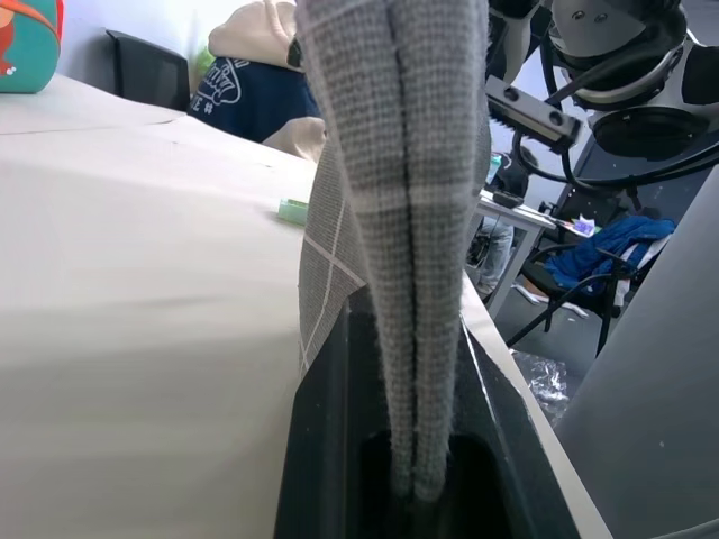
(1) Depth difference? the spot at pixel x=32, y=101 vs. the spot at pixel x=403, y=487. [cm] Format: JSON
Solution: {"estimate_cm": 38.8}
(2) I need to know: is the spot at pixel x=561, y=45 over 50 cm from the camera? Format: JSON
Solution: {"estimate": false}
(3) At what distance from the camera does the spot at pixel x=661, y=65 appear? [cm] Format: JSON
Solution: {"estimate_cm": 26.3}
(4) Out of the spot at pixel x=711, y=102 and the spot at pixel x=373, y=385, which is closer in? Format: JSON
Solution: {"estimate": "spot at pixel x=373, y=385"}
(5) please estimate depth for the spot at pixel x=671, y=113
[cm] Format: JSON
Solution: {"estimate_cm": 28.8}
